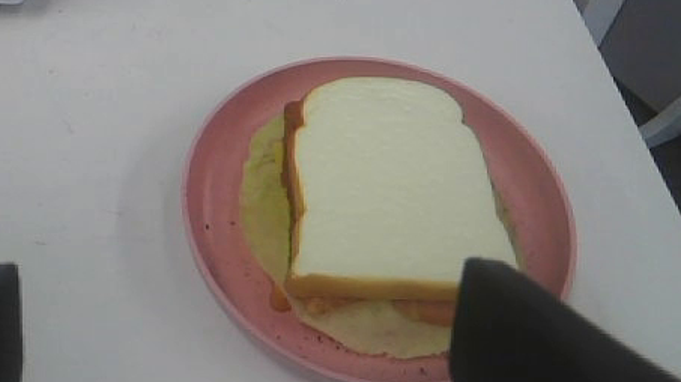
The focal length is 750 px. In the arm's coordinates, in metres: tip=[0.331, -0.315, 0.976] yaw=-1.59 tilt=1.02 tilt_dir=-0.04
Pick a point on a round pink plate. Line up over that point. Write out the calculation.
Round pink plate: pixel (226, 218)
Where the gripper would land: below the picture
Offset right in the picture ≈ 0.009 m
Offset up in the picture ≈ 0.161 m
Picture right, in the arm's axes = (cos(yaw), sin(yaw)) = (cos(-1.59), sin(-1.59)) = (-0.019, -1.000)
Picture up, in the arm's axes = (-sin(yaw), cos(yaw)) = (1.000, -0.019)
Move = offset right × picture right + offset up × picture up = 0.009 × (-0.019, -1.000) + 0.161 × (1.000, -0.019) = (0.161, -0.012) m
Target = tip + move = (0.331, -0.315) + (0.161, -0.012) = (0.492, -0.327) m
Length of the move = √(0.161² + (-0.012)²) = 0.161 m
Already lined up (within 0.02 m)? 0.161 ≥ 0.02, so no
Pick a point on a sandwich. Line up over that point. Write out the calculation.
Sandwich: pixel (391, 187)
Where the gripper would land: below the picture
Offset right in the picture ≈ 0.090 m
Offset up in the picture ≈ 0.155 m
Picture right, in the arm's axes = (cos(yaw), sin(yaw)) = (cos(-1.59), sin(-1.59)) = (-0.019, -1.000)
Picture up, in the arm's axes = (-sin(yaw), cos(yaw)) = (1.000, -0.019)
Move = offset right × picture right + offset up × picture up = 0.090 × (-0.019, -1.000) + 0.155 × (1.000, -0.019) = (0.153, -0.093) m
Target = tip + move = (0.331, -0.315) + (0.153, -0.093) = (0.484, -0.408) m
Length of the move = √(0.153² + (-0.093)²) = 0.179 m
Already lined up (within 0.02 m)? 0.179 ≥ 0.02, so no
